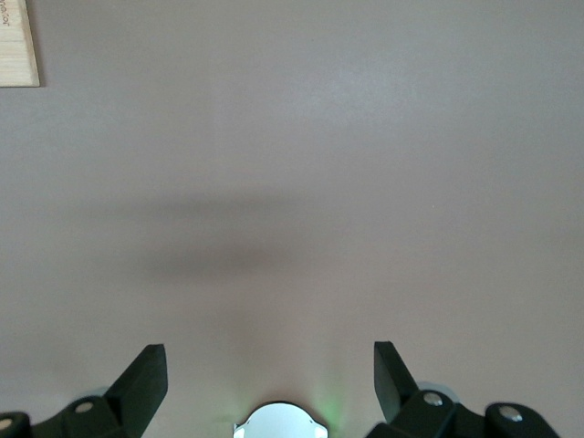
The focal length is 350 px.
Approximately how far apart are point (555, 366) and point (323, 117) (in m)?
0.643

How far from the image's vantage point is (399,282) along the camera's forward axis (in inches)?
25.09

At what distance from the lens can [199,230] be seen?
623 millimetres

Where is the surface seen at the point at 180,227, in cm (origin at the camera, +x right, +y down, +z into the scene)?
(-20.1, 1.3, 62.2)

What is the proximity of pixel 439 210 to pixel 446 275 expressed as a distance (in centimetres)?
12.1

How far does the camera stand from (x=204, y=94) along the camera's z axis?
0.568 metres

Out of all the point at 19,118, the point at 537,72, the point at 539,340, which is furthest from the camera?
the point at 539,340

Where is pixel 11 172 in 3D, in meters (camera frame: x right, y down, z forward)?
(-0.489, -0.084, 0.604)

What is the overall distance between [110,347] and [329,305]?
43.4 cm

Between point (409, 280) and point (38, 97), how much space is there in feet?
2.307

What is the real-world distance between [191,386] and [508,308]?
62.6cm

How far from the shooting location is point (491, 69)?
549 millimetres

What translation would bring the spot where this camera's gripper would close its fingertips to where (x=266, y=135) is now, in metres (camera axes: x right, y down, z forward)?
(-0.034, -0.199, 0.417)

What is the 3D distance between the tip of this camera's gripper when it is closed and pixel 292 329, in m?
0.522

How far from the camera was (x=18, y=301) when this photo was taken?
2.174ft

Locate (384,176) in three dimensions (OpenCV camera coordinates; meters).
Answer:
(0.152, -0.074, 0.593)

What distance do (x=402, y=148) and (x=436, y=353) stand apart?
394mm

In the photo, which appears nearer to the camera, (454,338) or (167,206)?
(167,206)

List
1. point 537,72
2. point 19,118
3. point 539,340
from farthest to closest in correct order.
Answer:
1. point 539,340
2. point 19,118
3. point 537,72

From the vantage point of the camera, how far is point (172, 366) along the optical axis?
0.690 meters

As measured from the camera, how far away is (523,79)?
1.809ft

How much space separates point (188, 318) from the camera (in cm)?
66.5

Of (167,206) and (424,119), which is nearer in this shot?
(424,119)

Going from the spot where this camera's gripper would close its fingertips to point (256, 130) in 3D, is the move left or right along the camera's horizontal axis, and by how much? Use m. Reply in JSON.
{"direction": "left", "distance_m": 0.051}

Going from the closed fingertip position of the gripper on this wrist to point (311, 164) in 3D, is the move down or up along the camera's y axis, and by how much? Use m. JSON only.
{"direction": "up", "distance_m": 0.153}

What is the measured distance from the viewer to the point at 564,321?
647 mm

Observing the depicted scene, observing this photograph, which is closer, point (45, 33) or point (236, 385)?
point (45, 33)
